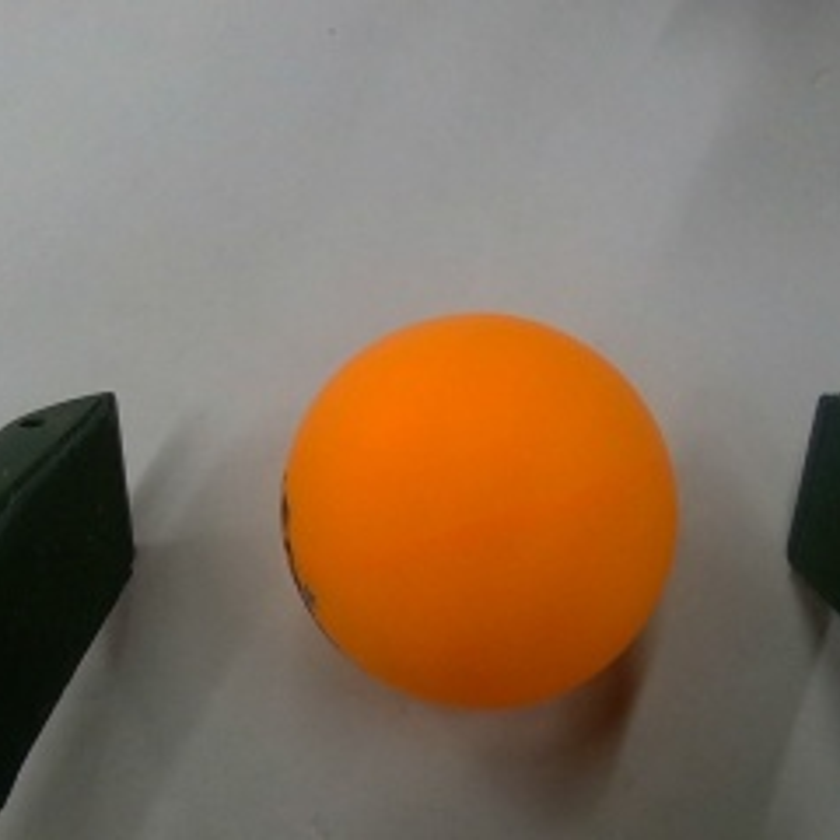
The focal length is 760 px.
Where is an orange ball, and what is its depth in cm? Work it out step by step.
Pixel: (481, 481)
Edge pixels: (479, 316), (479, 705)
Apparent size = 705 - 316 = 389 px
Real size ~ 3.5 cm
Depth = focal length * real size / apparent size = 760 * 3.5 / 389 = 6.8 cm
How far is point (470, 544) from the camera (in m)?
0.063
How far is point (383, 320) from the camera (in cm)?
11.4
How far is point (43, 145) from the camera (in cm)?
13.0
